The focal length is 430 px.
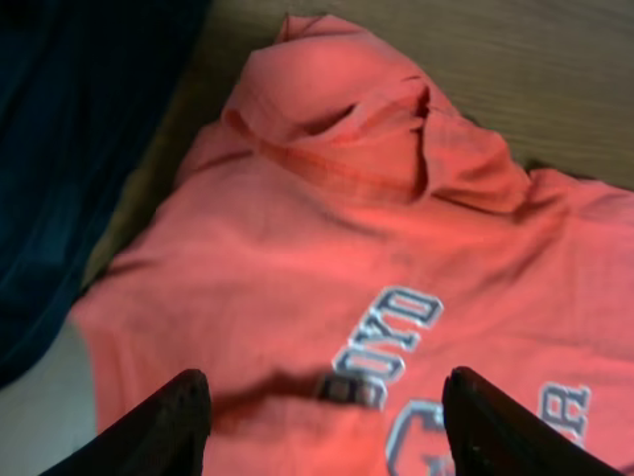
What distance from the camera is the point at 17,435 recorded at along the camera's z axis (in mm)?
204

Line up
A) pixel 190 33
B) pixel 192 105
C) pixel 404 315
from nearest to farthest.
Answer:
pixel 190 33
pixel 192 105
pixel 404 315

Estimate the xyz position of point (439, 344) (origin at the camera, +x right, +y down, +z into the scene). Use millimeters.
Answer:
(82, 71, 284)

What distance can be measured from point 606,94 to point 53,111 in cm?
40.5

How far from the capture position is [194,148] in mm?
215

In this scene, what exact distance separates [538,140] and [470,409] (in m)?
0.306

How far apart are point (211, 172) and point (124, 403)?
0.411 feet

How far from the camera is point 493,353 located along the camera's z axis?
0.299m

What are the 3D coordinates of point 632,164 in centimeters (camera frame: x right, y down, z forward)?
(27.5, -6.4, 36.3)

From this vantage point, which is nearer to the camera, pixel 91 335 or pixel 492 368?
pixel 91 335

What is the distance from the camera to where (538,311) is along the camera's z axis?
0.315m

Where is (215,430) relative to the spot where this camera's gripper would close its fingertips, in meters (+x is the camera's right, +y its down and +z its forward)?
(-0.052, 0.063, 0.122)

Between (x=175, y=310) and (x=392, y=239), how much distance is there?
0.443 feet

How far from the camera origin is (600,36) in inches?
14.14

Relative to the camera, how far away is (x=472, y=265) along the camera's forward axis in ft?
0.972

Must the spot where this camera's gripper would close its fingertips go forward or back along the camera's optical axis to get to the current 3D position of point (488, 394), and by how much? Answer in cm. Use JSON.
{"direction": "back", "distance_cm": 1.9}

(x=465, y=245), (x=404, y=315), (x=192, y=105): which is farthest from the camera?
(x=465, y=245)

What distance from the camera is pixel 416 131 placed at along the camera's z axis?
26.8 cm

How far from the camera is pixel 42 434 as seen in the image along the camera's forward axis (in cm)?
20.7

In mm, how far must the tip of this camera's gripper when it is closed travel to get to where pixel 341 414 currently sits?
152

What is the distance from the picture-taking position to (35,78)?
0.164 metres

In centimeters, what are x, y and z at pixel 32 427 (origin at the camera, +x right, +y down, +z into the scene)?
(-13.6, 9.1, 20.6)

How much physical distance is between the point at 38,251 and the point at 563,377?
1.148ft

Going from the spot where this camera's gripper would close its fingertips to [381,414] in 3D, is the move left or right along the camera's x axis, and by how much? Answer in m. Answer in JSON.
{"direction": "right", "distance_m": 0.035}

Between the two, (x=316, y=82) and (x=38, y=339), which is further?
(x=316, y=82)

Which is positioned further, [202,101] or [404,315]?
[404,315]

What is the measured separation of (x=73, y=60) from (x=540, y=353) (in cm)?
34.0
